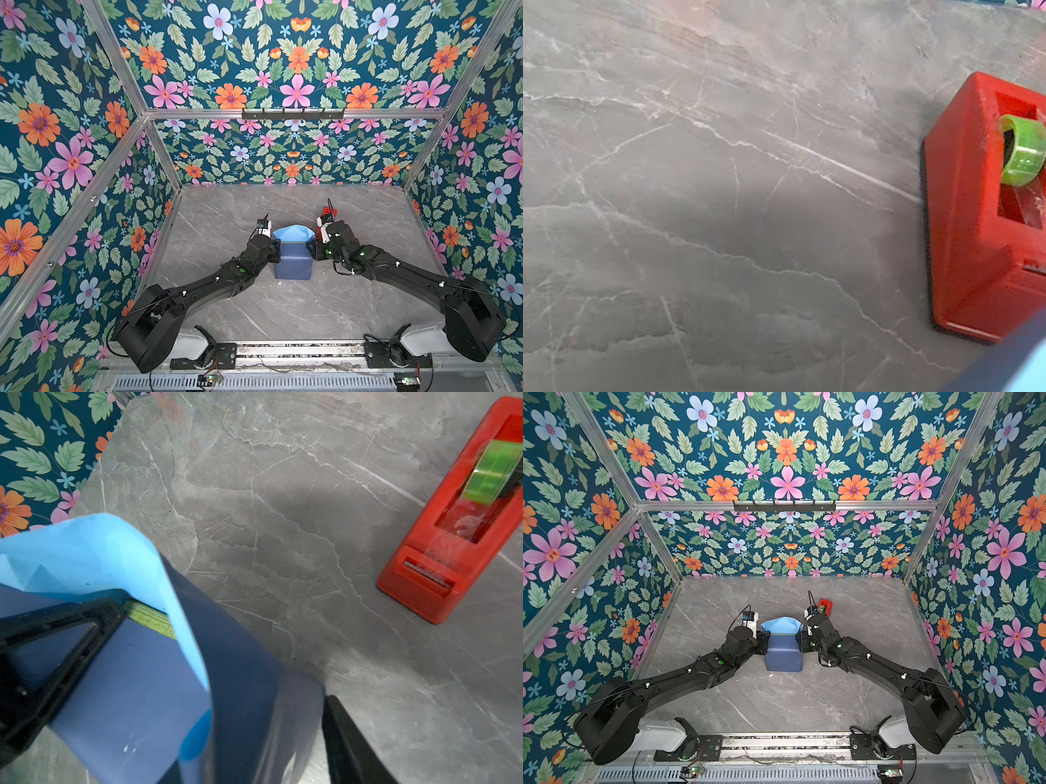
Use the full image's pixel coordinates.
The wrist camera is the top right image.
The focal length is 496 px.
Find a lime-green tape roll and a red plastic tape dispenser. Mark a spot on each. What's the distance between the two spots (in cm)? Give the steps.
Lime-green tape roll: at (1024, 152), depth ≈ 28.8 cm
Red plastic tape dispenser: at (974, 243), depth ≈ 27.7 cm
Gap across the image ≈ 6.0 cm
Depth gap = 28.8 - 27.7 = 1.1 cm
Distance = √(gap across the image² + depth gap²) = √(6.0² + 1.1²) = 6.1 cm
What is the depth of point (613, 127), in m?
0.31
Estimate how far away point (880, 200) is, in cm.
33.9
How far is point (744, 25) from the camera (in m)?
0.40
